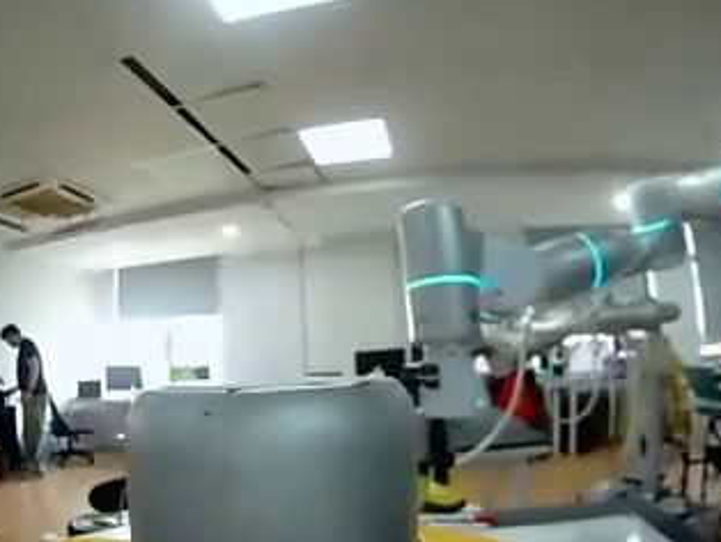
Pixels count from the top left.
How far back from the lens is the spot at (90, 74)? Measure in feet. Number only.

7.3

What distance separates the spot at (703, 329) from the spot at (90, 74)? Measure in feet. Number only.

18.9

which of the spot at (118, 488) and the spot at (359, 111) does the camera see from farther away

spot at (359, 111)

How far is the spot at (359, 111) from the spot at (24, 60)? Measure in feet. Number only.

6.8

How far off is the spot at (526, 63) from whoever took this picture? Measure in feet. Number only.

8.4

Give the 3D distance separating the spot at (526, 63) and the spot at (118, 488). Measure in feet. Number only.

9.7

